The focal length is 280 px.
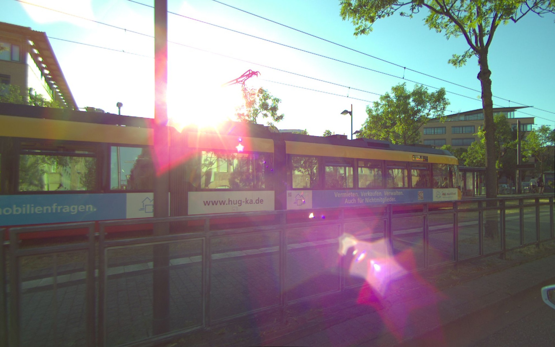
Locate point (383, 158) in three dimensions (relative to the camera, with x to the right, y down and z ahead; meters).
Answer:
(4.65, -0.74, 12.78)

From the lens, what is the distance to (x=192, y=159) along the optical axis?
858 cm

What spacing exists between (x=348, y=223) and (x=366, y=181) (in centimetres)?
365

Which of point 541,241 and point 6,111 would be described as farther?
point 6,111

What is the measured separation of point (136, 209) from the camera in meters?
7.68

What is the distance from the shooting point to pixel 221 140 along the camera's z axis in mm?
8978

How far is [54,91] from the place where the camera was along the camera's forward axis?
39991 millimetres

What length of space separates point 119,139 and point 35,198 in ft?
7.27

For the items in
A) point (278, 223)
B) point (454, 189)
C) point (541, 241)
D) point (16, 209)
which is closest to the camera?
point (541, 241)

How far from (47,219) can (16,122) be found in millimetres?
2232

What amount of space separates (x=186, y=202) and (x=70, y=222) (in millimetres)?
2804

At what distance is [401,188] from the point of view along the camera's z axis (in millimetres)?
13480

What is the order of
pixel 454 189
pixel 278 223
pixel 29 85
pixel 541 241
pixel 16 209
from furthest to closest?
1. pixel 29 85
2. pixel 454 189
3. pixel 278 223
4. pixel 16 209
5. pixel 541 241

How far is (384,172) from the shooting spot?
1301 cm

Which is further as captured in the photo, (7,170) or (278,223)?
(278,223)

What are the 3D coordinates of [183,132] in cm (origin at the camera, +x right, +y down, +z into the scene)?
(-285, -123, 840)

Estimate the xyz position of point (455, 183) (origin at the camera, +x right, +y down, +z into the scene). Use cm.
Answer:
(1030, 43, 1668)

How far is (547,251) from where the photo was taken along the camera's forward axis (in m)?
5.14

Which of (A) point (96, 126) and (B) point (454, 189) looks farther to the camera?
(B) point (454, 189)

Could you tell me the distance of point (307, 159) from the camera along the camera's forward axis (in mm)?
13693

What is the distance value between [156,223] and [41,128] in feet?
11.3

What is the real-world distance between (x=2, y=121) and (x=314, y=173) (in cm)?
1046

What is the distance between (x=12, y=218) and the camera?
21.0 feet
